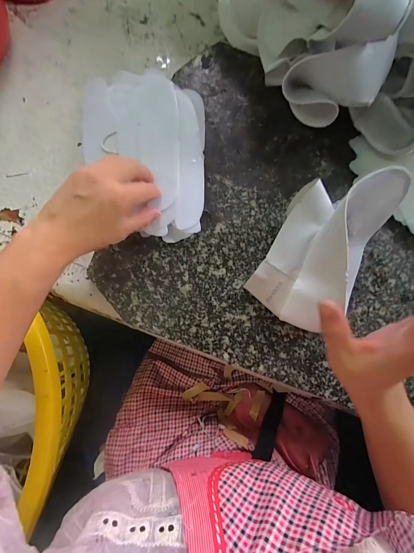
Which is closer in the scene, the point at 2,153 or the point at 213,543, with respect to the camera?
the point at 213,543

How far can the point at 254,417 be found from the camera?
38.3cm

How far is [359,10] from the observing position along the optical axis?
22.7cm

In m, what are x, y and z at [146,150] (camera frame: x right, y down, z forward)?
(-0.068, -0.141, 0.297)

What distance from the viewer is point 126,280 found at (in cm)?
30.5

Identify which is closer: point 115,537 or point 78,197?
point 115,537

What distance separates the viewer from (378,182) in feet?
0.765

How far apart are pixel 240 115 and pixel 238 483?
0.400 metres

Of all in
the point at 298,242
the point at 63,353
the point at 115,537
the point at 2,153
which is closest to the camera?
the point at 115,537

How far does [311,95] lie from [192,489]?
1.269 ft

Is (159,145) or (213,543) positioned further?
(159,145)

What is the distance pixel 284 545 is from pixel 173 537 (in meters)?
0.073

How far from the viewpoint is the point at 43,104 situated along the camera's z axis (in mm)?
346

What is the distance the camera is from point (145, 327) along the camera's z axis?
30.0 cm

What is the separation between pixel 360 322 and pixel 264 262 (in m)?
0.147

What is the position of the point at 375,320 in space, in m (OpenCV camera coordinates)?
(0.202, 0.053, 0.317)

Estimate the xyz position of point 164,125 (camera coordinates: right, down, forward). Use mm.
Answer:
(-48, -171, 300)

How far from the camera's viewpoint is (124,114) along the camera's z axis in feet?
1.010

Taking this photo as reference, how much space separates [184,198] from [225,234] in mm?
65

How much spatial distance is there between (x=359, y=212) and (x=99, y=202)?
0.244 metres

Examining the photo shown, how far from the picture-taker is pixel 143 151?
0.297m

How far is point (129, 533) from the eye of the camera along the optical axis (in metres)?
0.171

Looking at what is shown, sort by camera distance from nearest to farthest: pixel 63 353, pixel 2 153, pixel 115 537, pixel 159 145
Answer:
pixel 115 537
pixel 159 145
pixel 2 153
pixel 63 353
